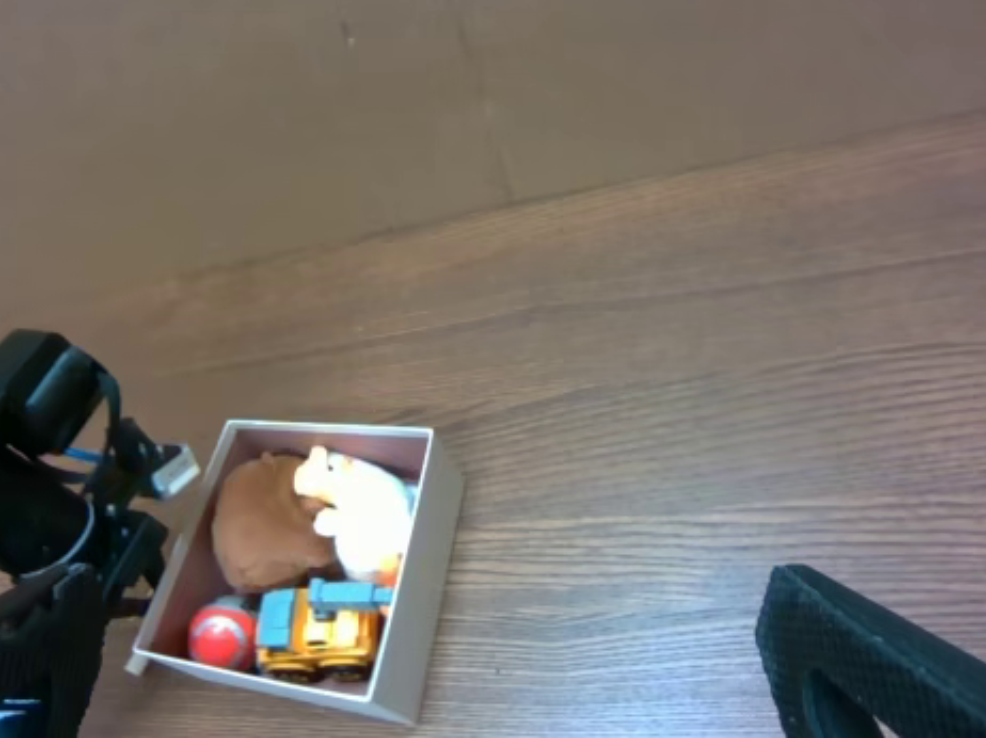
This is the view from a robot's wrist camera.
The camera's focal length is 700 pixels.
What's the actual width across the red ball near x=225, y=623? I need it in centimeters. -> ~4.9 centimeters
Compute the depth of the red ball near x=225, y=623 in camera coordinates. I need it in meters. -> ~0.515 meters
